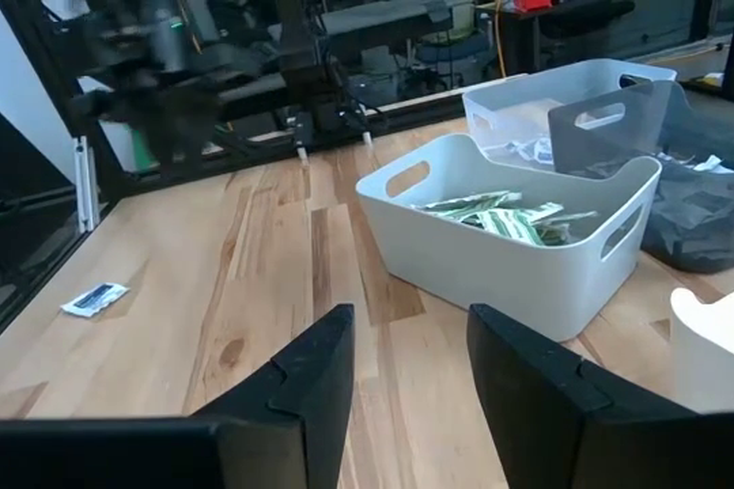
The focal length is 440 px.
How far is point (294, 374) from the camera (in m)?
0.069
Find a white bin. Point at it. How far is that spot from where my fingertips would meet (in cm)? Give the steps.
Where the fingertips would meet: at (417, 320), depth ≈ 10.9 cm
White bin: at (549, 285), depth ≈ 26.2 cm
Forward = object depth − fingertip depth = 26.2 − 10.9 = 15.3 cm
Right of the fingertips ≈ 9.4 cm
Down from the fingertips ≈ 0.6 cm
Distance = √(forward² + right² + down²) = √(15.3² + 9.4² + 0.6²) = 18.0 cm
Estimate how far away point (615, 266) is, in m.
0.296
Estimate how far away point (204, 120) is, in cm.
39.6
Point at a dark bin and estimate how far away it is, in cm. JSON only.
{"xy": [725, 222], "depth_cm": 31.0}
